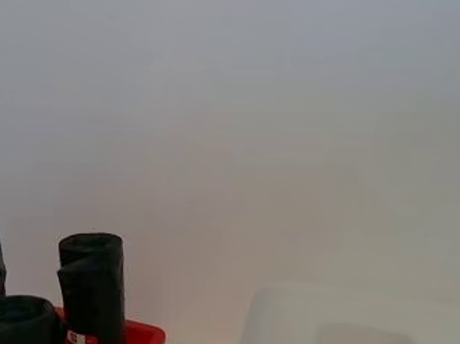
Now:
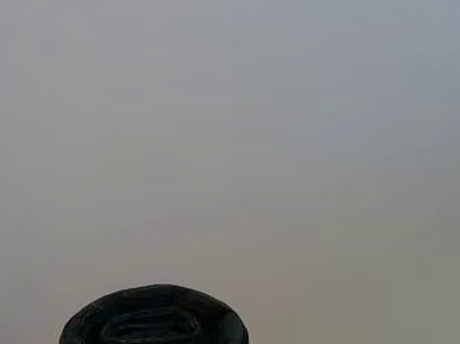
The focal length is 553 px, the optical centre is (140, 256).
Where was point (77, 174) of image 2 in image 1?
[177, 22]
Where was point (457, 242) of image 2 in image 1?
out of view
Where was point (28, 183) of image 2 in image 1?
[128, 31]
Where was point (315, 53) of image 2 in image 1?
out of view
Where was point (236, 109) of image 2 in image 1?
out of view
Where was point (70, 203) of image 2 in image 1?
[167, 52]
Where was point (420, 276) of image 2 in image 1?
out of view
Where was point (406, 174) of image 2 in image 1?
out of view
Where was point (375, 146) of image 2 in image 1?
out of view
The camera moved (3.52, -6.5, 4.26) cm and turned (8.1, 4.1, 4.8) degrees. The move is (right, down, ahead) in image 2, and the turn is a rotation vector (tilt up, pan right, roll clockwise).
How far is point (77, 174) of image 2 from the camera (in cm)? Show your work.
Same point in image 1: (177, 22)
Lens distortion: small
Corrected for the turn = (177, 22) rotated by (-8.1, -4.1, -4.8) degrees = (121, 109)
Parallax in y = 109 - 174 = -65 px
Pixels from centre = 109 - 256 = -147 px
Depth = (focal length * move down - pixels from centre * move ahead) / parallax = (553 * (-6.5) - (-147) * 4.26) / (-65) = (-3594.5 - (-626.22)) / (-65) = -2968.28 / (-65) = 45.7 cm
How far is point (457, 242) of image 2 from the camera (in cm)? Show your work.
Same point in image 1: out of view, so can't triangulate
Depth by eye: about 39.9 cm
